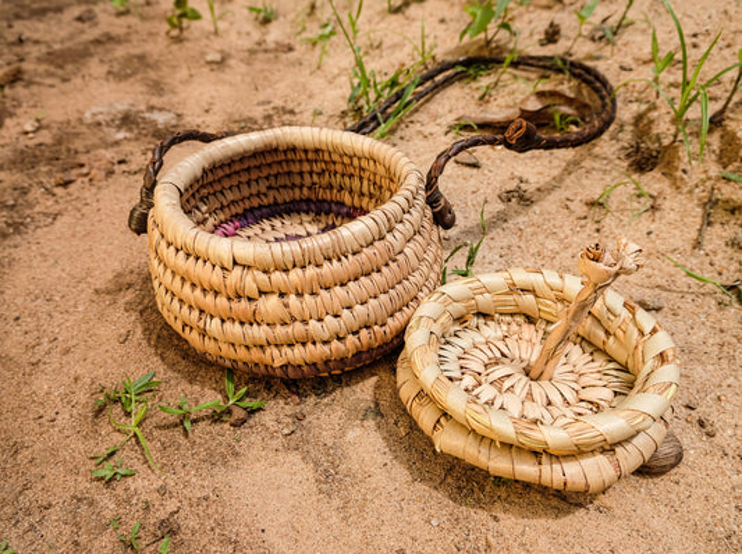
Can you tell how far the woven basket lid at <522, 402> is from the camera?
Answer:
37.1 cm
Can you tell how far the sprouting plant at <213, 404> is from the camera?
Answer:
40.8 cm
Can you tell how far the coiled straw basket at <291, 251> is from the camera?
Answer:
37.4 cm
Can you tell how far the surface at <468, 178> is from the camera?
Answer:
57.7 cm
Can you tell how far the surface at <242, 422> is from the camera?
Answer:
40.6 cm
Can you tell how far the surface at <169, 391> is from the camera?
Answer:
42.5 cm
